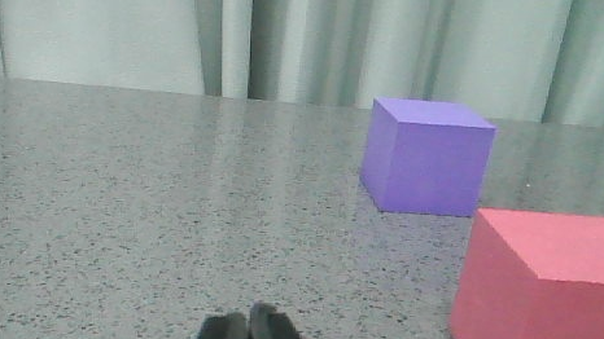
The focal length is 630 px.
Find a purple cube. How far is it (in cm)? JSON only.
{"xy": [427, 153], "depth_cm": 38.8}
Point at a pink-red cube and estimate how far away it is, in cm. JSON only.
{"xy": [556, 309], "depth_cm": 21.7}
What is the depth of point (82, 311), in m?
0.272
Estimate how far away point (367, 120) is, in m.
0.607
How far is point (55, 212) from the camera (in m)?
0.360
